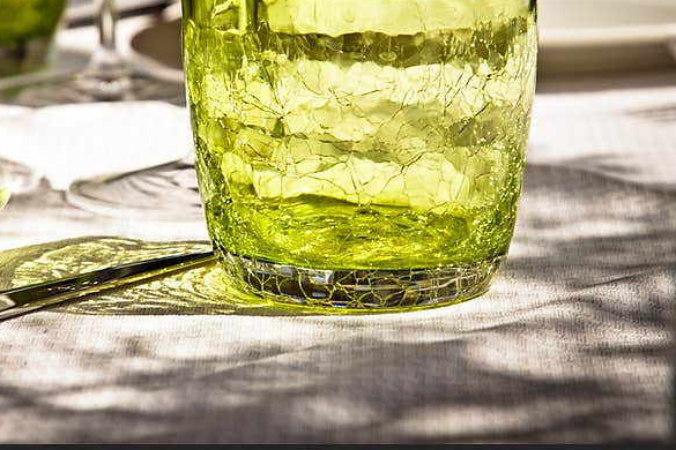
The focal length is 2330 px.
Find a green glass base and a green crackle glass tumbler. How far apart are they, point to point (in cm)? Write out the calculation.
Green glass base: at (363, 285), depth ≈ 54.7 cm
Green crackle glass tumbler: at (361, 94), depth ≈ 53.3 cm
Gap in the image plane ≈ 4.5 cm
Depth gap = 54.7 - 53.3 = 1.4 cm
Distance = √(gap in the image plane² + depth gap²) = √(4.5² + 1.4²) = 4.7 cm
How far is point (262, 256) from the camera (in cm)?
55.4
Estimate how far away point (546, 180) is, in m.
0.669
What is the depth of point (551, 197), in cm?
65.1
